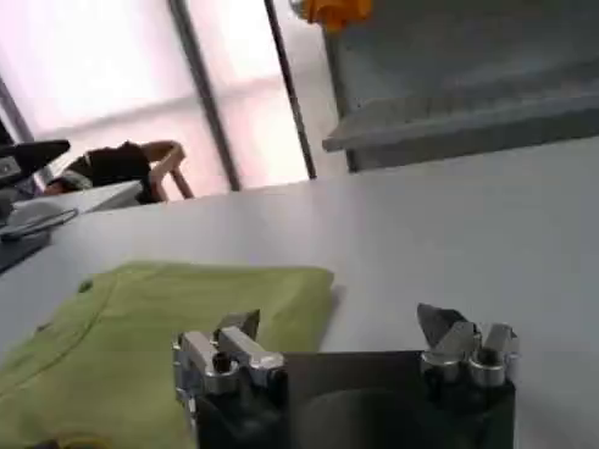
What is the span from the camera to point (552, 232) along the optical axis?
1.081 ft

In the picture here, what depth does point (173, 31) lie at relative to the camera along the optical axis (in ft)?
6.071

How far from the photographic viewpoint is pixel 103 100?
217.3 centimetres

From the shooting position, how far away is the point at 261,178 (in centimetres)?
202.5

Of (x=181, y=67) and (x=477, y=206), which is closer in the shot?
(x=477, y=206)

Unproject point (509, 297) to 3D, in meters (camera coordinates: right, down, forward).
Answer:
(0.148, 0.051, 0.272)

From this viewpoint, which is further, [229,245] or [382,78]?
[382,78]

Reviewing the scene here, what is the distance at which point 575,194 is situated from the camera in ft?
1.239

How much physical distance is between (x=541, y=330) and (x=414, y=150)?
128.2 centimetres

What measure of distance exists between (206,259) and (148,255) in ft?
0.353

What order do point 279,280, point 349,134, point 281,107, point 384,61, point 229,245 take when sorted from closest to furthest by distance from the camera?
point 279,280 → point 229,245 → point 349,134 → point 384,61 → point 281,107

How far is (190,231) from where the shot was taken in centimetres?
58.5

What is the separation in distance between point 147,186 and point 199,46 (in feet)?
2.200

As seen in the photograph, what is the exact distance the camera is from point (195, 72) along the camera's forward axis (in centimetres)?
188.0

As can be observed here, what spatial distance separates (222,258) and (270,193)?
0.206 metres

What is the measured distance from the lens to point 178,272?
0.442 metres

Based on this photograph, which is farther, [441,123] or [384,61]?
[384,61]

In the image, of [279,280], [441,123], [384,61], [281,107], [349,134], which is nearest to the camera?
[279,280]

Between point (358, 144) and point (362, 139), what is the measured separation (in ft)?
0.068

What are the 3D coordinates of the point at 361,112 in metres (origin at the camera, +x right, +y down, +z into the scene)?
(0.212, -0.376, 1.361)

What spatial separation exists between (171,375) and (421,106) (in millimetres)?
1138

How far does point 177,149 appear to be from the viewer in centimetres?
176.6

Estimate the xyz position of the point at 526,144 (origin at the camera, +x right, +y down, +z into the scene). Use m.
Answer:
(0.766, -0.270, 1.307)
